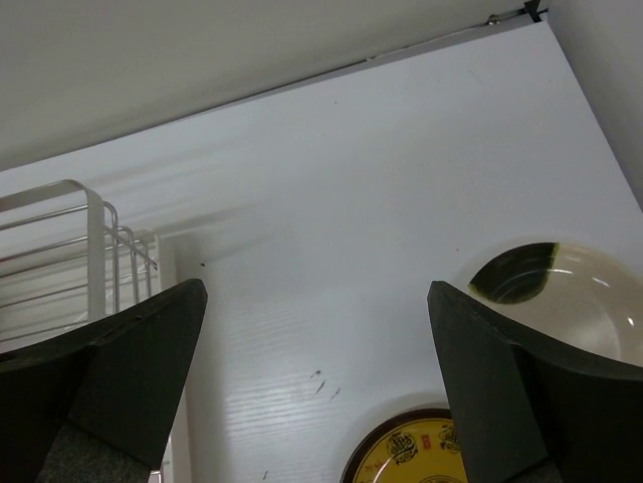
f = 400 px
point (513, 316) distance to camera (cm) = 31
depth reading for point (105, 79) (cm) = 37
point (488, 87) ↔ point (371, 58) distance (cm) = 13
